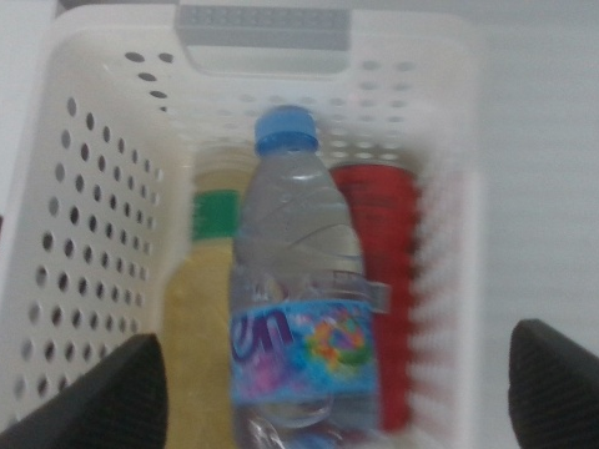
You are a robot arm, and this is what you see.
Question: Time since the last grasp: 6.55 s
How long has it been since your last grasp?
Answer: 6.55 s

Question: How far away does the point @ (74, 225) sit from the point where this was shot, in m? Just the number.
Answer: 0.258

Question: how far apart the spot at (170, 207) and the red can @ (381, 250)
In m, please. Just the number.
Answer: 0.142

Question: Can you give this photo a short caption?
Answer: Drinks in a white basket

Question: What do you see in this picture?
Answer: I see a white basket with holes in its sides, holding a clear bottle with a blue cap, a yellowish bottle and a red can-like container.

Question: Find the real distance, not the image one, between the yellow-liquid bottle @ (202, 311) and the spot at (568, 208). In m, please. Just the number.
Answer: 0.241

